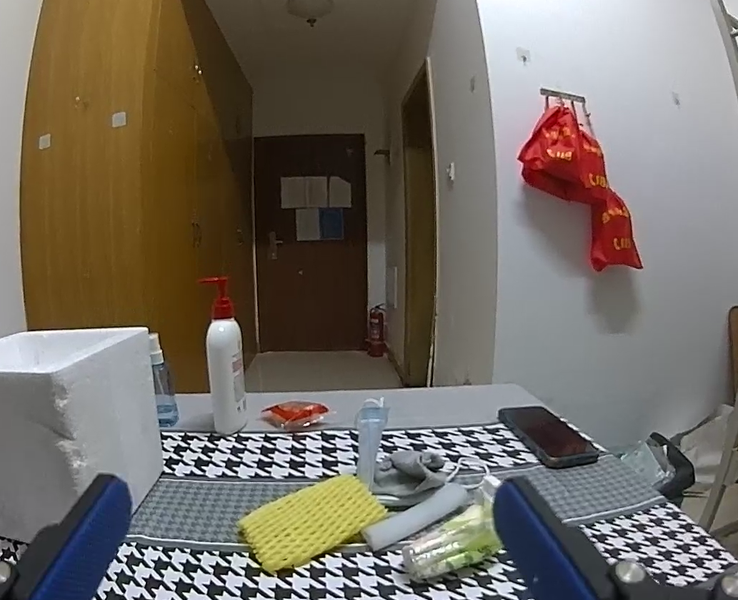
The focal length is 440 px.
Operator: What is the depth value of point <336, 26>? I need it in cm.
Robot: ~267.4cm
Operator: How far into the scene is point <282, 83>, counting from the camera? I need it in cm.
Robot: ~380.5cm
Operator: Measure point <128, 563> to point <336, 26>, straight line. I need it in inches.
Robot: ~127.6in
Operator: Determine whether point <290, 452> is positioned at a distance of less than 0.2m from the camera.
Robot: No
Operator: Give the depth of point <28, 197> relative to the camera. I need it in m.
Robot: ~1.374m
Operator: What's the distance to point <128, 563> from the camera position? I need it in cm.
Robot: ~25.9cm
